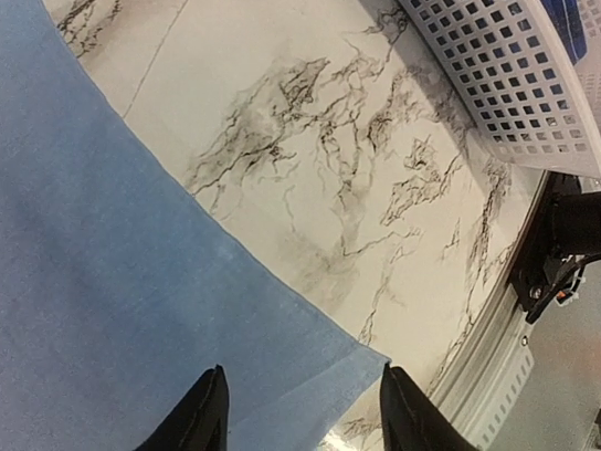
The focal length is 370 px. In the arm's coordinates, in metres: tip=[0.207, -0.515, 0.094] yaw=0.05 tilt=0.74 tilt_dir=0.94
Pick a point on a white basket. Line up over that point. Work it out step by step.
White basket: pixel (552, 114)
Spot straight below the gripper: (219, 328)
Error right in the picture ≈ 0.174 m
Error up in the picture ≈ 0.107 m
Picture right, in the arm's axes = (cos(yaw), sin(yaw)) = (cos(0.05), sin(0.05)) = (0.999, 0.050)
Picture up, in the arm's axes = (-sin(yaw), cos(yaw)) = (-0.050, 0.999)
Move = error right × picture right + error up × picture up = 0.174 × (0.999, 0.050) + 0.107 × (-0.050, 0.999) = (0.168, 0.116) m
Goal = tip + move = (0.207, -0.515) + (0.168, 0.116) = (0.375, -0.399) m
Length of the move = √(0.168² + 0.116²) = 0.204 m
Lined up before moving (within 0.02 m)? 0.204 ≥ 0.02, so no
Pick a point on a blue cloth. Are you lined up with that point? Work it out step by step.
Blue cloth: pixel (93, 290)
Spot straight below the gripper: (219, 328)
Error right in the picture ≈ -0.057 m
Error up in the picture ≈ 0.019 m
Picture right, in the arm's axes = (cos(yaw), sin(yaw)) = (cos(0.05), sin(0.05)) = (0.999, 0.050)
Picture up, in the arm's axes = (-sin(yaw), cos(yaw)) = (-0.050, 0.999)
Move = error right × picture right + error up × picture up = -0.057 × (0.999, 0.050) + 0.019 × (-0.050, 0.999) = (-0.058, 0.016) m
Goal = tip + move = (0.207, -0.515) + (-0.058, 0.016) = (0.149, -0.499) m
Length of the move = √((-0.058)² + 0.016²) = 0.060 m
Lined up (within 0.02 m)? 0.060 ≥ 0.02, so no
